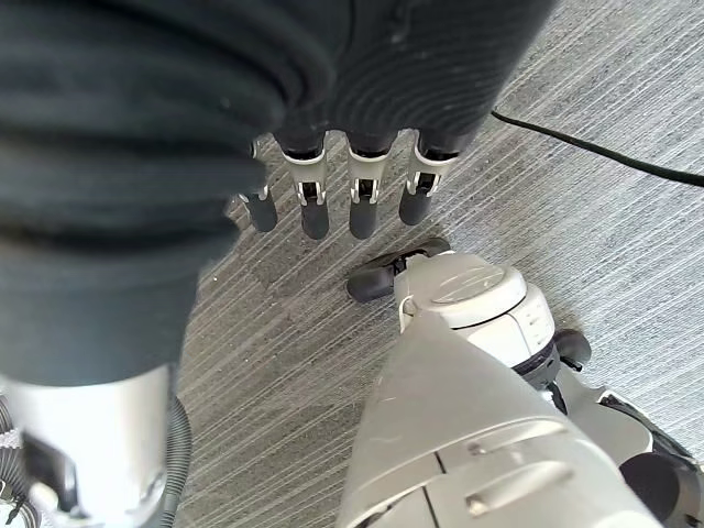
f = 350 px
Question: How much distance separates the camera from point (402, 124)? Use inches.
Answer: Around 3.6 in

Question: Figure out whether point (86, 107) or point (296, 224) is nearer the camera.
Answer: Point (86, 107)

Question: Please verify whether the lens is less than 15 in from point (620, 271). (yes/no)
Answer: No

